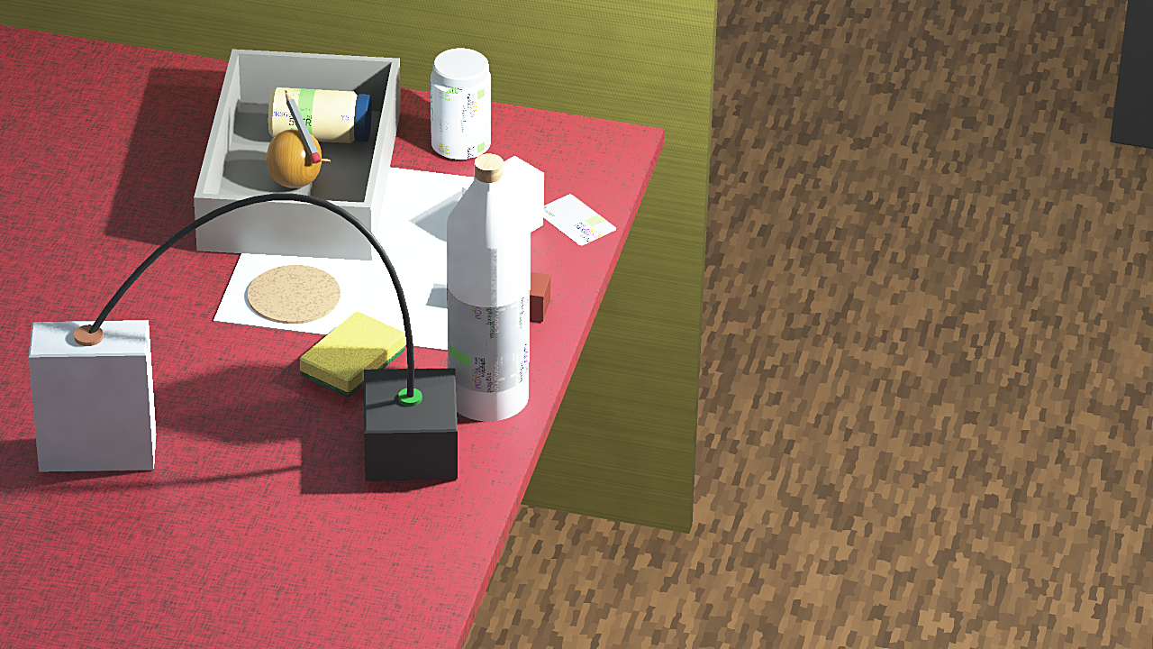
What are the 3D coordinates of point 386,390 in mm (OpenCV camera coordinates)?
(-201, 70, 3986)

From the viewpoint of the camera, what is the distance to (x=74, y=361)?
12.751ft

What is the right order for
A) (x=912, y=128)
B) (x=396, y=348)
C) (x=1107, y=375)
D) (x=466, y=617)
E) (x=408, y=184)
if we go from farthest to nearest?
(x=912, y=128) > (x=1107, y=375) > (x=408, y=184) > (x=396, y=348) > (x=466, y=617)

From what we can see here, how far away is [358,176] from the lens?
439.8cm

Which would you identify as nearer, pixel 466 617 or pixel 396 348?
pixel 466 617

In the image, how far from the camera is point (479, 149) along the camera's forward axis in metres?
4.429

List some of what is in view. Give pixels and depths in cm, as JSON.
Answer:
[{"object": "coaster", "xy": [294, 294], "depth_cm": 421.7}, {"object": "card", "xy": [576, 220], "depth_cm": 434.5}]

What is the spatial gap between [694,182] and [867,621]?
2.188 feet

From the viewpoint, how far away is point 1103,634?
16.527 feet

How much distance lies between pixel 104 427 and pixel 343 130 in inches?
24.38

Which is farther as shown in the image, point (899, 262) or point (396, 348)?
point (899, 262)

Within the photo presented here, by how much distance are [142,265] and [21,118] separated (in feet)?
2.111

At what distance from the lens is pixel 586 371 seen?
16.579 feet

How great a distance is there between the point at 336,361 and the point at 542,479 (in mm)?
1133

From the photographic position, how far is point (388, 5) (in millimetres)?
4771

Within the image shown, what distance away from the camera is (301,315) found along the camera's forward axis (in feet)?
13.738

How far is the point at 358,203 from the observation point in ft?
13.893

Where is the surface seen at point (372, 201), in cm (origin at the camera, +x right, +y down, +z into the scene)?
(-23.0, -13.8, 424.3)
